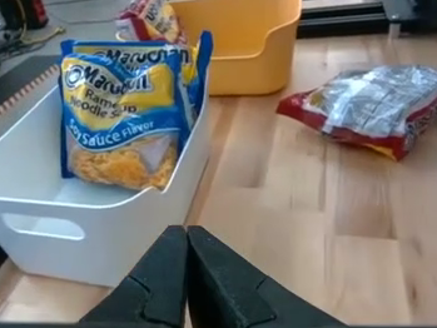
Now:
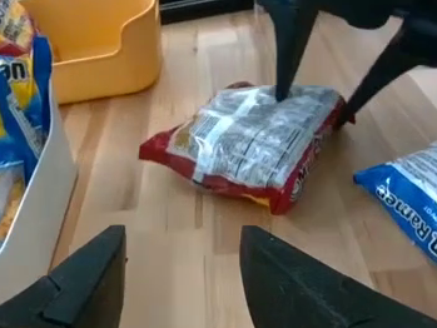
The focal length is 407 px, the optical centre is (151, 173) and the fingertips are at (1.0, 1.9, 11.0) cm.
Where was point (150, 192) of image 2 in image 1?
[276, 176]
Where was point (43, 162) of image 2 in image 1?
[195, 132]
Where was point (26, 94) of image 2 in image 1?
[188, 76]
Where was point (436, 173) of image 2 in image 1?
out of view
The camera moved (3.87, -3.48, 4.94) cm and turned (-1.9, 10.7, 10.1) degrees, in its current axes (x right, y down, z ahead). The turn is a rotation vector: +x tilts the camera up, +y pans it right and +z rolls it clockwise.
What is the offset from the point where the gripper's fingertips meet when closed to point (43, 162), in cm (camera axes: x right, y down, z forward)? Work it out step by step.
Same point in image 1: (195, 132)
Lens distortion: small
Corrected for the turn = (195, 132) rotated by (1.9, -10.7, -10.1) degrees = (110, 118)
Disparity in x = 110 - 43 = 67 px
Pixels from centre = 110 - 151 = -41 px
Depth = (focal length * move right - pixels from centre * move ahead) / disparity = (407 * 3.87 - (-41) * 4.94) / 67 = (1575.09 - (-202.54)) / 67 = 1777.63 / 67 = 26.5 cm
Right of the camera = (x - centre x) * depth / focal length = (43 - 151) * 26.5 / 407 = -7.0 cm
Down from the camera = (y - centre y) * depth / focal length = (162 - 173) * 26.5 / 407 = -0.7 cm
From the fingertips = (right, down, depth) - fingertips = (-7.0, -0.7, 26.5) - (1.0, 1.9, 11.0) = (-8.0, -2.6, 15.5) cm
Between the fingers? no
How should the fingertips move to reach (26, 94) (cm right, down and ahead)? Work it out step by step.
Same point in image 1: (188, 76)
Lens distortion: small
Corrected for the turn = (188, 76) rotated by (1.9, -10.7, -10.1) degrees = (93, 63)
Disparity in x = 93 - 26 = 67 px
Pixels from centre = 93 - 151 = -58 px
Depth = (focal length * move right - pixels from centre * move ahead) / disparity = (407 * 3.87 - (-58) * 4.94) / 67 = (1575.09 - (-286.52)) / 67 = 1861.61 / 67 = 27.8 cm
Right of the camera = (x - centre x) * depth / focal length = (26 - 151) * 27.8 / 407 = -8.5 cm
Down from the camera = (y - centre y) * depth / focal length = (94 - 173) * 27.8 / 407 = -5.4 cm
From the fingertips = (right, down, depth) - fingertips = (-8.5, -5.4, 27.8) - (1.0, 1.9, 11.0) = (-9.5, -7.3, 16.8) cm
Between the fingers? no
